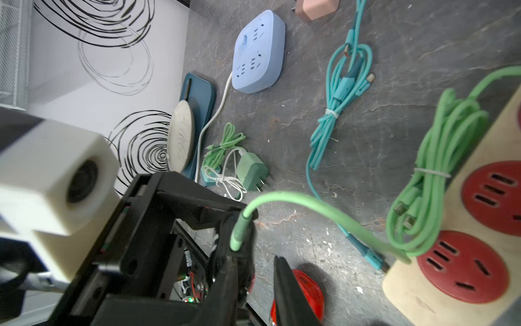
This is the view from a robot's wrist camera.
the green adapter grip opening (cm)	5.1
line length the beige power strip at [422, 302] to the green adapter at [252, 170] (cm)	20.1
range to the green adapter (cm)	26.8
